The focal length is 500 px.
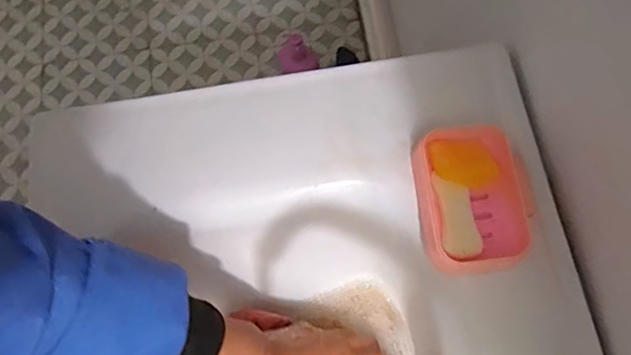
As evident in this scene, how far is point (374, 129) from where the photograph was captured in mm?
473

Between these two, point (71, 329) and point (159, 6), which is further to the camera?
point (159, 6)

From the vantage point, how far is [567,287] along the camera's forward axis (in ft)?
1.471

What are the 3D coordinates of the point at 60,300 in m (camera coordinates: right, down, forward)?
(-0.143, 0.069, 0.282)

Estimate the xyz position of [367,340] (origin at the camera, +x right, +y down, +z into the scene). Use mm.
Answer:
(49, 152, 467)

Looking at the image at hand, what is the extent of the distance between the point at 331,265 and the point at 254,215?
0.320 ft

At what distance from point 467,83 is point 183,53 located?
3.496 feet

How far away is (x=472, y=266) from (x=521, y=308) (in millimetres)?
92

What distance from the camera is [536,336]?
451 millimetres

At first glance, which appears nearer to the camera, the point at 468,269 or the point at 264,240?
the point at 468,269

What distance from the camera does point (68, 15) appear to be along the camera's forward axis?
1.373 m

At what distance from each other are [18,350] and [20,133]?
0.150 metres

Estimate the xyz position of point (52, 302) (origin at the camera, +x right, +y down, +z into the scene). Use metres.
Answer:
(-0.145, 0.069, 0.278)

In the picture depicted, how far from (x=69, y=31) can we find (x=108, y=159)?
108.9cm

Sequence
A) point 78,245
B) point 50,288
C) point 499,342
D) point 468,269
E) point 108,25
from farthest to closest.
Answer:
point 108,25 → point 499,342 → point 468,269 → point 78,245 → point 50,288

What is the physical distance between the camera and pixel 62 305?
0.283m

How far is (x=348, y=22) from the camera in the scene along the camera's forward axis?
55.34 inches

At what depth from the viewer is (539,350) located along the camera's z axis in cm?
44.8

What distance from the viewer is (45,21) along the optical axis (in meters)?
1.354

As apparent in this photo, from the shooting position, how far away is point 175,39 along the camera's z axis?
1.382m

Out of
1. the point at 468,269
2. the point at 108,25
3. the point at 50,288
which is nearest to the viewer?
the point at 50,288

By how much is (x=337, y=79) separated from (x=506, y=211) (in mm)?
197
